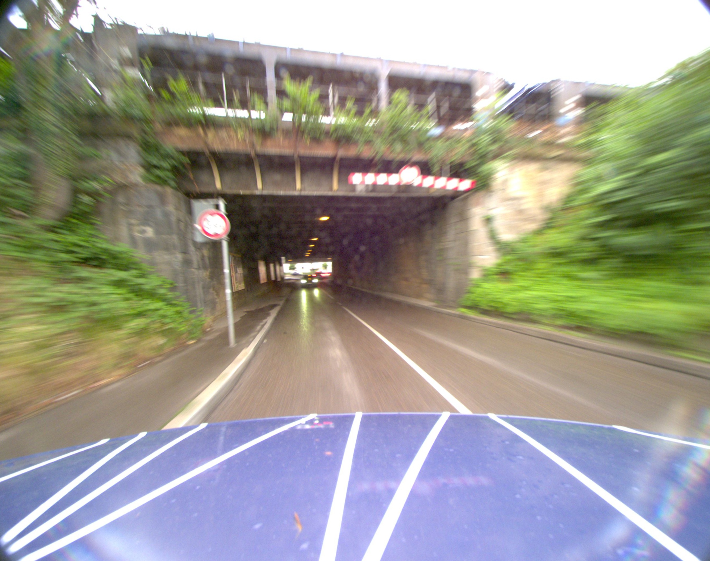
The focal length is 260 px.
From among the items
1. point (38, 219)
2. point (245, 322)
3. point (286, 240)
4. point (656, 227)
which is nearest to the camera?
point (656, 227)

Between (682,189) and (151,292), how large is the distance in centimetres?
1054

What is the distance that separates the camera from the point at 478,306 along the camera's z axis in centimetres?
795

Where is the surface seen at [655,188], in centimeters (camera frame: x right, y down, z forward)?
(610, -187, 515)

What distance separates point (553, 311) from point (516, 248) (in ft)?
12.3

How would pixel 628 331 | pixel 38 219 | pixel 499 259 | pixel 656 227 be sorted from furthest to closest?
1. pixel 499 259
2. pixel 38 219
3. pixel 656 227
4. pixel 628 331

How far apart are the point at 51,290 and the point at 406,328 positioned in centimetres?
767

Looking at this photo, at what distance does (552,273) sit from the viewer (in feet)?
22.9

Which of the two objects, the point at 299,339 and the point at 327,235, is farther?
the point at 327,235

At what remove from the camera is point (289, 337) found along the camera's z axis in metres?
7.43

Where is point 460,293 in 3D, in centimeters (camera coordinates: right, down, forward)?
(384, 48, 931)

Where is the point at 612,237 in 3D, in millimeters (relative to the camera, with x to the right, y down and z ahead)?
(5562, -930, 5474)

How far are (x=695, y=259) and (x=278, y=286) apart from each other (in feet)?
103

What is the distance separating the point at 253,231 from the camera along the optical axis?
1537 cm

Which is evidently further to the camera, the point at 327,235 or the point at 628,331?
the point at 327,235

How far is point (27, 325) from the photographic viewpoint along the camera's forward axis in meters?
4.07

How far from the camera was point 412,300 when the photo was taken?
42.9ft

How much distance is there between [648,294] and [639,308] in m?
0.33

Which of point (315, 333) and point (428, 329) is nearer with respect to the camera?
point (428, 329)

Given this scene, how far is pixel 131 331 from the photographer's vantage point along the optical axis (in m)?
4.92

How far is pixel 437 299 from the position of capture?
35.8ft

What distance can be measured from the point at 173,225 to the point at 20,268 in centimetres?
284

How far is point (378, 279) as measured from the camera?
63.6ft
